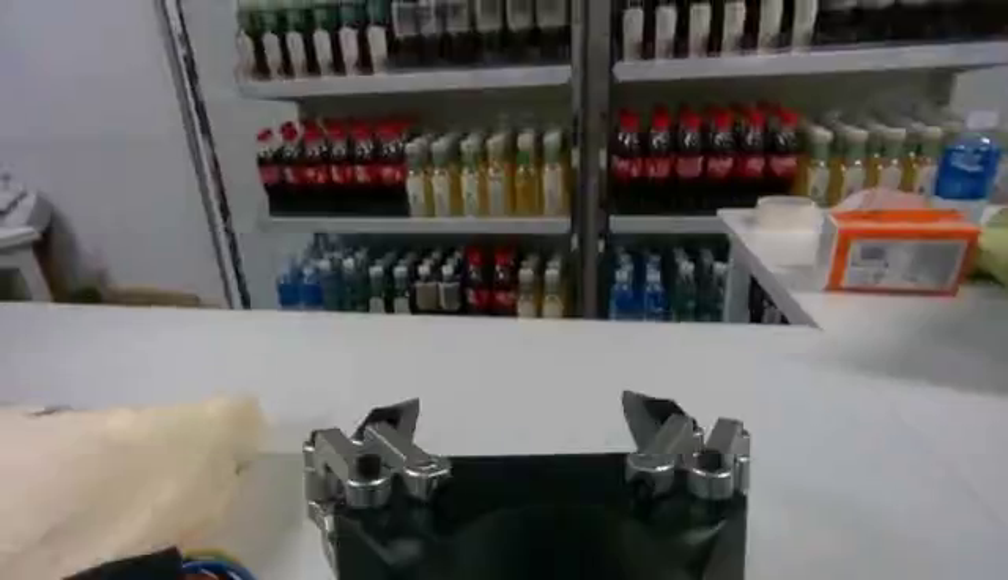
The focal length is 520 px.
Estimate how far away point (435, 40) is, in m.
1.283
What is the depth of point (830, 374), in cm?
49.0
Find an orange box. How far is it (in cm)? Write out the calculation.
Position in the image: (890, 251)
Edges: (897, 210), (897, 292)
Apparent span = 292 - 210 = 82 px
True span ≈ 10.3 cm
Depth = focal length * true span / apparent span = 520 * 10.3 / 82 = 65.3 cm
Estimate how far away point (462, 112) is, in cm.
159.4
